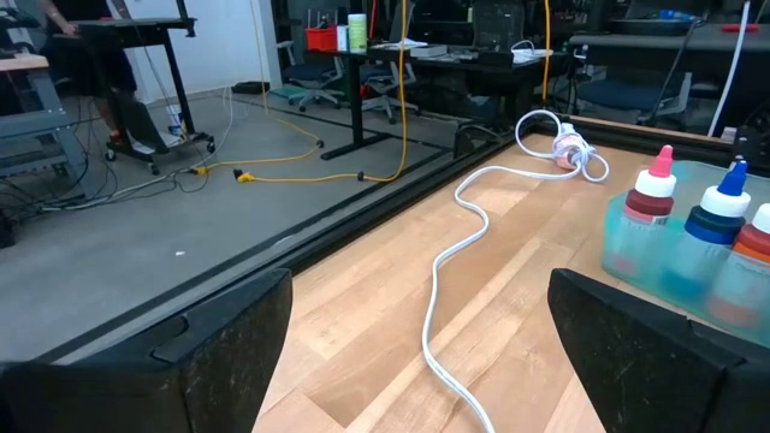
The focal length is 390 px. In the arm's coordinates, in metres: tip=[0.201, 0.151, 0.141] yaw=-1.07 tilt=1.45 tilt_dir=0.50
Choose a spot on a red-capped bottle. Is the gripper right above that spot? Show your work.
Red-capped bottle: at (652, 196)
Where the gripper would land: below the picture
Error right in the picture ~ 0.208 m
Error up in the picture ~ 0.207 m
Picture right, in the arm's axes = (cos(yaw), sin(yaw)) = (cos(-1.07), sin(-1.07)) = (0.480, -0.877)
Picture up, in the arm's axes = (-sin(yaw), cos(yaw)) = (0.877, 0.480)
Move = error right * picture right + error up * picture up = 0.208 * (0.480, -0.877) + 0.207 * (0.877, 0.480) = (0.281, -0.083) m
Target = tip + move = (0.201, 0.151) + (0.281, -0.083) = (0.482, 0.068) m
Length of the move = sqrt(0.281**2 + (-0.083)**2) = 0.293 m
Lined up (within 0.02 m)? 0.293 >= 0.02, so no
